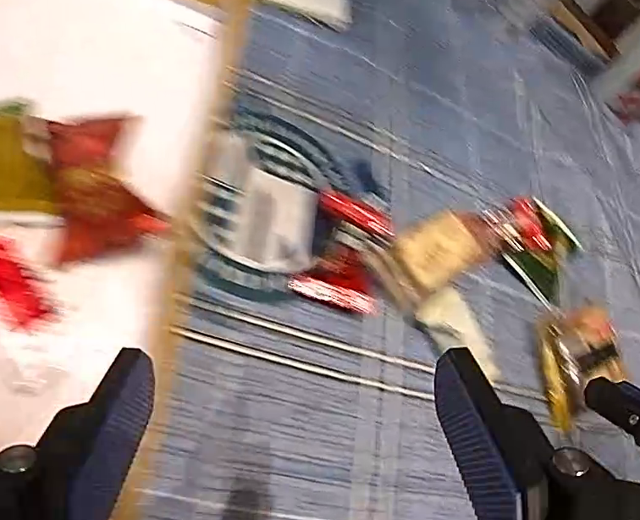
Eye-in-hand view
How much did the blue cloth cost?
Can't tell from the photo.

Give an estimate of the distance between the point at x=216, y=72 and the point at x=552, y=381. Answer in inches. Answer in a sentence.
The direct distance between the point at x=216, y=72 and the point at x=552, y=381 works out to 11.2 inches.

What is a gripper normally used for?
Grasping and moving objects.

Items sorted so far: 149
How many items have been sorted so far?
So far, 149 items have been sorted.

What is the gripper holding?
The gripper isn't holding anything; its jaws are open and empty.

